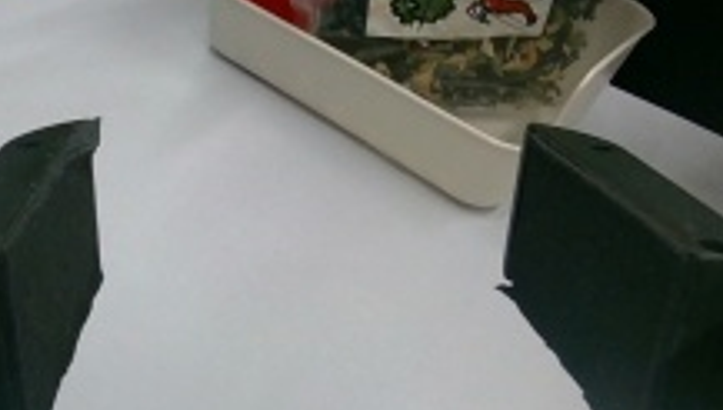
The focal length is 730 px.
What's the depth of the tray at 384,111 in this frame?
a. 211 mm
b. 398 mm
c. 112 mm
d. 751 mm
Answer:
b. 398 mm
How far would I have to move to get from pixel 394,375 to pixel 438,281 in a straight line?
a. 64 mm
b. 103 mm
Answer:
a. 64 mm
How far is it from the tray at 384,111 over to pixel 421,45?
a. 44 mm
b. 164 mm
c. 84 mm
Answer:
a. 44 mm
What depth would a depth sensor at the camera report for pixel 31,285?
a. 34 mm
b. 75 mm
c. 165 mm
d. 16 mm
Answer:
b. 75 mm
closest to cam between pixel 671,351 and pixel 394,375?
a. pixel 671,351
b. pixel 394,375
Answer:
a. pixel 671,351
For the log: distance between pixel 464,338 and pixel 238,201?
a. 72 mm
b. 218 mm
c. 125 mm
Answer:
c. 125 mm
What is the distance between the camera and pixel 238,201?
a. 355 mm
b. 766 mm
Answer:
a. 355 mm
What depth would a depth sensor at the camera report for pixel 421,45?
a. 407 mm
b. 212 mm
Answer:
a. 407 mm
